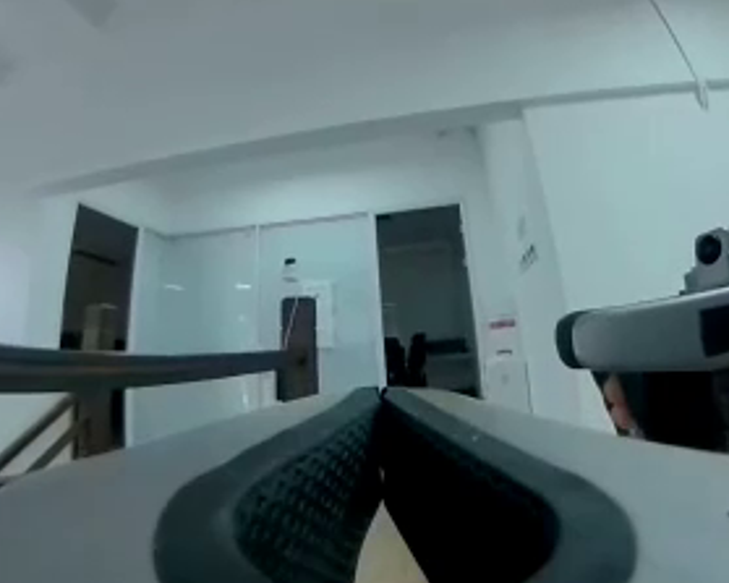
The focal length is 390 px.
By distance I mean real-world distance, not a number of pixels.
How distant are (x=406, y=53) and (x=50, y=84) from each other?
391.0 centimetres

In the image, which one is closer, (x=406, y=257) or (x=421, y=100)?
(x=421, y=100)

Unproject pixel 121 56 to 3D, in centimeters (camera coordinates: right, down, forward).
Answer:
(-245.3, -219.6, 310.4)

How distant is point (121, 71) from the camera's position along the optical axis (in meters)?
3.06

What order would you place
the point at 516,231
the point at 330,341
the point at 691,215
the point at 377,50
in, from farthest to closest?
the point at 330,341 > the point at 516,231 > the point at 377,50 > the point at 691,215

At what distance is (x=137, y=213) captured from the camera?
178.21 inches

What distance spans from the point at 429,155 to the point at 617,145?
292.7 centimetres

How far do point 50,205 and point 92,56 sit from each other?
1621mm

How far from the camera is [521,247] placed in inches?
128.68

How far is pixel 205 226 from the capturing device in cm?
503.6

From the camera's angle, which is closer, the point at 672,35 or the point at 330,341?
the point at 672,35

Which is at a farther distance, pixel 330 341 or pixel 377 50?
pixel 330 341

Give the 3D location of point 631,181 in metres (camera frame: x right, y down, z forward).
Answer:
(1.698, -0.633, 2.145)

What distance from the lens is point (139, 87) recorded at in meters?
2.98

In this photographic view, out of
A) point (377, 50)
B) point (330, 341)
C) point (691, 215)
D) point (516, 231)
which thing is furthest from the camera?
point (330, 341)

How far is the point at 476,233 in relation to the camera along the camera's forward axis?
186.06 inches

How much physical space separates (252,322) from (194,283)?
101.8 centimetres

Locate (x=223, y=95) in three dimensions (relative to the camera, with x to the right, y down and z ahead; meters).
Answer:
(-1.139, -1.505, 2.767)

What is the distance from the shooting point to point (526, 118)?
2313mm

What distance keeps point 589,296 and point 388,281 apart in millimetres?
3254

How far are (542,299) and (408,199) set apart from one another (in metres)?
2.52

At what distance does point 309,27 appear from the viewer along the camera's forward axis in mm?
2688

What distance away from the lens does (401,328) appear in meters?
5.21
